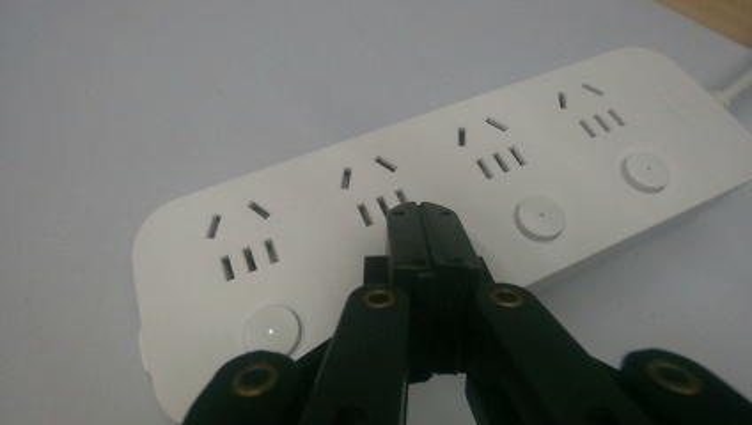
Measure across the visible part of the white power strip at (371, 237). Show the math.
Real span ≈ 20.1 cm
Edges: (142, 322), (723, 109)
Span in pixels = sqrt((723 - 142)^2 + (322 - 109)^2) = 619 px
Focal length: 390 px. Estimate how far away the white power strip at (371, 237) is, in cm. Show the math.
Distance = focal length * real span / span in pixels = 390 * 20.1 / 619 = 12.7 cm
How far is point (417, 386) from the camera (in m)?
0.118
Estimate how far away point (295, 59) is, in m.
0.190
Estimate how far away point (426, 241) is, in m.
0.080
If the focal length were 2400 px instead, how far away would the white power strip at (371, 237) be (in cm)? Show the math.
Distance = focal length * real span / span in pixels = 2400 * 20.1 / 619 = 77.9 cm
